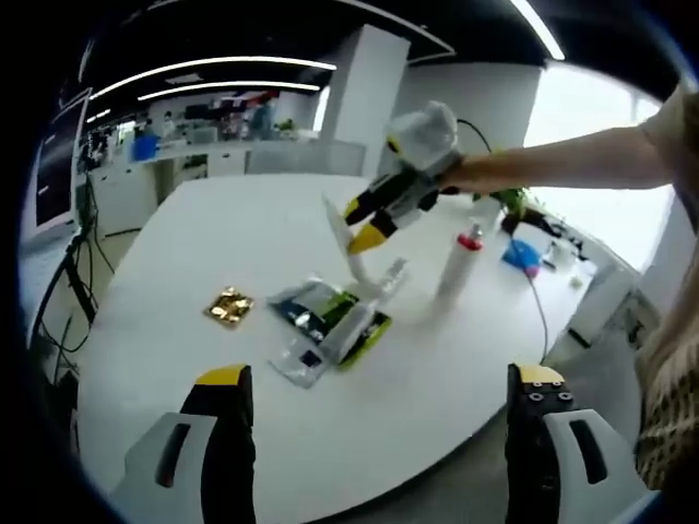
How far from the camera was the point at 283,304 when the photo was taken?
1.052 feet

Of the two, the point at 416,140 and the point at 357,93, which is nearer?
the point at 416,140

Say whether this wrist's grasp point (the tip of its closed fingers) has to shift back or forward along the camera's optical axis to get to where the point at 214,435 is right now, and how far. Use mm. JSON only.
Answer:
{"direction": "back", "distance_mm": 77}

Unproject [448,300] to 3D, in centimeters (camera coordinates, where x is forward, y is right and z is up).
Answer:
(39.6, 13.5, -5.7)

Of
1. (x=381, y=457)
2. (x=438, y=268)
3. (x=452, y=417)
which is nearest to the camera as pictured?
(x=381, y=457)

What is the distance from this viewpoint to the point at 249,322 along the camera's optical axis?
0.280 meters

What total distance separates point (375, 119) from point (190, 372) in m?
2.995

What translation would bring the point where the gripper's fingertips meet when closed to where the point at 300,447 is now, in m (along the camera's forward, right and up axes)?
(0.043, -0.067, -0.122)

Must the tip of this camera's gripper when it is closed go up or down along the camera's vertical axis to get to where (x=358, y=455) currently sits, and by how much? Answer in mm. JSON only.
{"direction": "down", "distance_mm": 132}

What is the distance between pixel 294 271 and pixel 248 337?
163mm

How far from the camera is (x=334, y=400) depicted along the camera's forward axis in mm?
222

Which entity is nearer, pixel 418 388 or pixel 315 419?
pixel 315 419

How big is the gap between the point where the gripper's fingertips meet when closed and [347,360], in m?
0.160

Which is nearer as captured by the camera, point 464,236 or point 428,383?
point 428,383

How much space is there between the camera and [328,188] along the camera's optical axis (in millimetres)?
889

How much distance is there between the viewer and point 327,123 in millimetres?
2439

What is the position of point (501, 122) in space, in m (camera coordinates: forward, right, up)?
(1.885, 1.426, 1.612)

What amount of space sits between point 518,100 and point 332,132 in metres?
2.189

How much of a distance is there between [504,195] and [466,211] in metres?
0.254

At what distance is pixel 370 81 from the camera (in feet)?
6.775

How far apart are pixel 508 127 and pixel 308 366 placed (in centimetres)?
276.8

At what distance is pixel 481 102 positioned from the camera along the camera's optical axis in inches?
78.15

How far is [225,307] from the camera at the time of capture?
0.938 ft

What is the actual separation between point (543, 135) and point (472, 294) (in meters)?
2.346

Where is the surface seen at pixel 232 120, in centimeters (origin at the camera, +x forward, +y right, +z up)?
(321.3, -274.9, 290.3)

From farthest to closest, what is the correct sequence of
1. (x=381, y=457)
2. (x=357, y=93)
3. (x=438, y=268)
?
(x=357, y=93)
(x=438, y=268)
(x=381, y=457)

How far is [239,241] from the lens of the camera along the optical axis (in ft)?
1.430
